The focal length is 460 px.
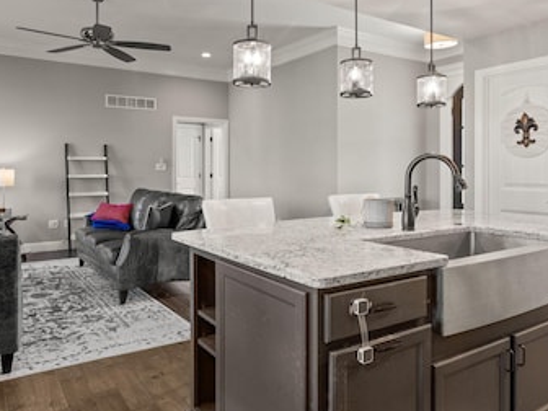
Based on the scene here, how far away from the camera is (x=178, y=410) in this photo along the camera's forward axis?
242 cm

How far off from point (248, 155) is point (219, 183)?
1.02 m

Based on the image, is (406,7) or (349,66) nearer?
(349,66)

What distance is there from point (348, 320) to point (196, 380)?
994 millimetres

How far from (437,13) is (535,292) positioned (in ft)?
8.19

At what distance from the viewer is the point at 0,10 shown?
4845 millimetres

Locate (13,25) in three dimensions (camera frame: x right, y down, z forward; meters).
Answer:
(-3.13, -2.19, 5.37)

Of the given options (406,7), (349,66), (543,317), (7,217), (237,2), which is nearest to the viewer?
(543,317)

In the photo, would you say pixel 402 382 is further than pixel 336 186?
No

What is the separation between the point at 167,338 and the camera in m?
3.34

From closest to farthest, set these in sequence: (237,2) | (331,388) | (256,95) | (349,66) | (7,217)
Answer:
(331,388), (349,66), (237,2), (7,217), (256,95)

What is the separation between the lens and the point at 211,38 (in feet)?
19.2

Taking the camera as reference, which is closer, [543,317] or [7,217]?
[543,317]

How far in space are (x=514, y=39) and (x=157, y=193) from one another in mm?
3760

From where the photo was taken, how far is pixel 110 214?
502 centimetres

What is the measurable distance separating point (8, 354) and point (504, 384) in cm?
258

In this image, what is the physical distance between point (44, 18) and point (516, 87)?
502cm

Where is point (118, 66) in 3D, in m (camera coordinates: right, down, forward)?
(-2.37, -2.15, 6.85)

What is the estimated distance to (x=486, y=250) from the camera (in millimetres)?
2529

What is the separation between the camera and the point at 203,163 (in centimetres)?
827

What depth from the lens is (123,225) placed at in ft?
16.0

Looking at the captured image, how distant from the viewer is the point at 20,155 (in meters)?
6.31

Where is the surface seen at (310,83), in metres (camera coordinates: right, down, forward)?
(0.48, -1.61, 5.88)
